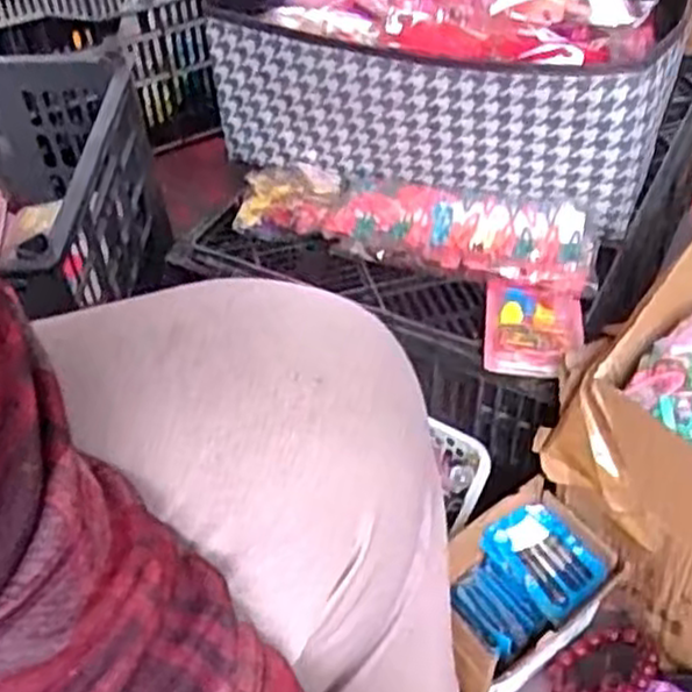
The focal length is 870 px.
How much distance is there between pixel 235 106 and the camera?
33.28 inches

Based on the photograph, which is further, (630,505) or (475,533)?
(475,533)

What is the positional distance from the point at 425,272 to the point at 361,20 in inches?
9.35

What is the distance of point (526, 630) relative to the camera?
0.649 m

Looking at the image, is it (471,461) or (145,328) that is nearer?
(145,328)

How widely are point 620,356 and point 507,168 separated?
23.5 cm

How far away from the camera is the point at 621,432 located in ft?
1.934

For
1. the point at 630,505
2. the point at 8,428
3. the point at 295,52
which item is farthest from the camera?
the point at 295,52

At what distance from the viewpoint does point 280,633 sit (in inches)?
13.32

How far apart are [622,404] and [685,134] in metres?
0.565

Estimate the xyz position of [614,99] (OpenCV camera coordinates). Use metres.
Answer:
(0.208, -0.191, 0.665)

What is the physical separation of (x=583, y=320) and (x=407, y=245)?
0.538 feet

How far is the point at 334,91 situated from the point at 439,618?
46.1cm

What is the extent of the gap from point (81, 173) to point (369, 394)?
0.556 meters

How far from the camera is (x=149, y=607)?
0.882 feet

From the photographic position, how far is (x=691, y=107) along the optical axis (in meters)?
0.980

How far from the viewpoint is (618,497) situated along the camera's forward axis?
607 millimetres

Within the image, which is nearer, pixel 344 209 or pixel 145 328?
pixel 145 328

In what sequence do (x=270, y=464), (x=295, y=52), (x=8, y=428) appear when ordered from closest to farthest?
1. (x=8, y=428)
2. (x=270, y=464)
3. (x=295, y=52)

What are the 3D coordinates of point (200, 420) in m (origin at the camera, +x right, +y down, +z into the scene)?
(-0.049, 0.025, 0.301)

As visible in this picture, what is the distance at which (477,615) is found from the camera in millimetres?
658

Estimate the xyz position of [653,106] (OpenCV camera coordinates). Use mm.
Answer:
(244, -190, 680)

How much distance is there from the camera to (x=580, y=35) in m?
0.735
